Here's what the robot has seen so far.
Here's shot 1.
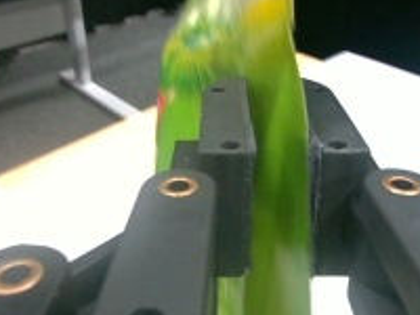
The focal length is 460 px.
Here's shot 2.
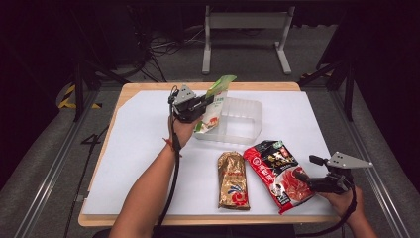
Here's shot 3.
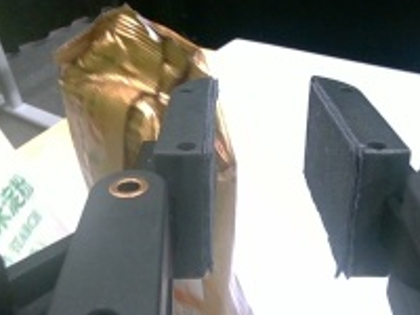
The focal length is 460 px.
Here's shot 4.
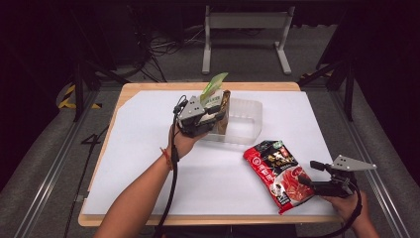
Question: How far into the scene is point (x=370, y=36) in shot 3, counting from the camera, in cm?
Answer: 110.4 cm

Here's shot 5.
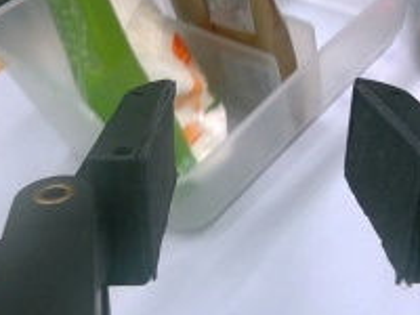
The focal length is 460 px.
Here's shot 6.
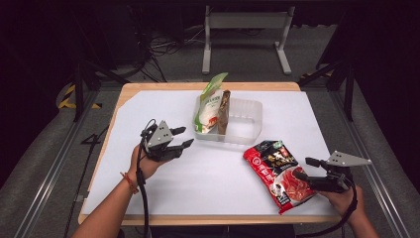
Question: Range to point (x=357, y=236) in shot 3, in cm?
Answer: 8.4 cm

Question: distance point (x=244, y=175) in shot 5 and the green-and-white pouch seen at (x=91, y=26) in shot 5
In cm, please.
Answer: 10.7 cm

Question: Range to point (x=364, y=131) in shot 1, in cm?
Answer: 40.4 cm

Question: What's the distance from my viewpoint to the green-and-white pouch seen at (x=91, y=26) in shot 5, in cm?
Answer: 16.9 cm

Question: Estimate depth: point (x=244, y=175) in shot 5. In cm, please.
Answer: 23.5 cm

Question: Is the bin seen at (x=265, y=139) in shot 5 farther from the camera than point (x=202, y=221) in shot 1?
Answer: yes

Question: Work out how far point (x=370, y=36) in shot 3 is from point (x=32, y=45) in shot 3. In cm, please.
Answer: 180.8 cm

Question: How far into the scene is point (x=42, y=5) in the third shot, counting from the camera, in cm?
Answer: 225.3 cm

